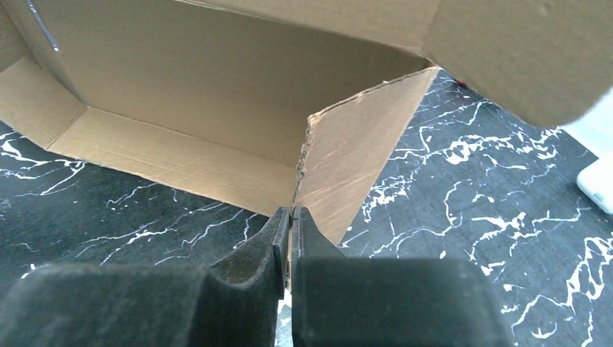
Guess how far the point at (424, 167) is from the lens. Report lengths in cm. 32.9
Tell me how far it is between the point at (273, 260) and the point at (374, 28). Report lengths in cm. 8.4
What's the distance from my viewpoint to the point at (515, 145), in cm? 37.6
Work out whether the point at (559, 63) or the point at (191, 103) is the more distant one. point at (191, 103)
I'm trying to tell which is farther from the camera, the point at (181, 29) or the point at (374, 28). point at (181, 29)
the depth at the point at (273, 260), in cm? 9.2
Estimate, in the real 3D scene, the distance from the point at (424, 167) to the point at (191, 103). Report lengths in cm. 23.6
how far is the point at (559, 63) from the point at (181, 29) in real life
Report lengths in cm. 19.8
